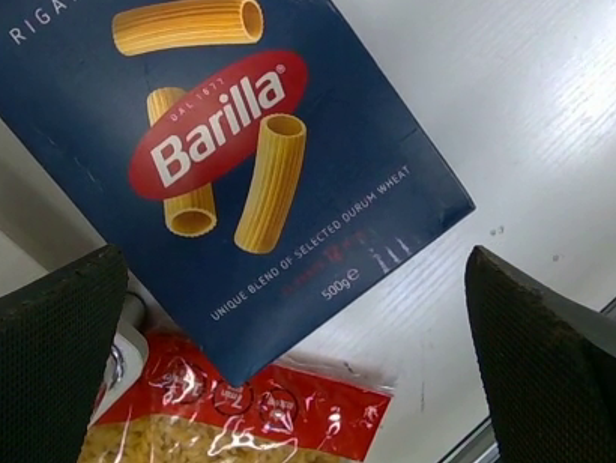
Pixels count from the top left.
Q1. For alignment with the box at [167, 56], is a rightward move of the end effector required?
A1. No.

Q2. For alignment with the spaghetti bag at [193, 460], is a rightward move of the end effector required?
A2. No.

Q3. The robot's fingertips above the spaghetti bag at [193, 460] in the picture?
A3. Yes.

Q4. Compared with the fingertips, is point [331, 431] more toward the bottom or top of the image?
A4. Bottom.

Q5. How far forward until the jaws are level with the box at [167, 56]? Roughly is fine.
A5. 4 in.

